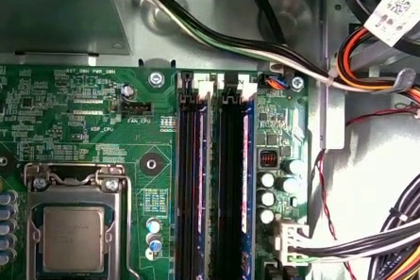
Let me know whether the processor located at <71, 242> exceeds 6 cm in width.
No
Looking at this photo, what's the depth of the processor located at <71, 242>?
Depth: 18.4 cm.
